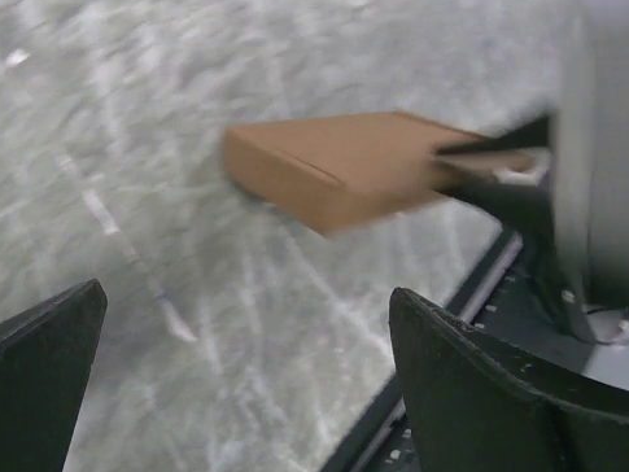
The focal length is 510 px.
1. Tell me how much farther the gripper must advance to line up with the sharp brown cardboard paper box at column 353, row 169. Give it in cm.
8.0
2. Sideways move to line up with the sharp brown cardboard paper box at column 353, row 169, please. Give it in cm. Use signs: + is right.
4.3
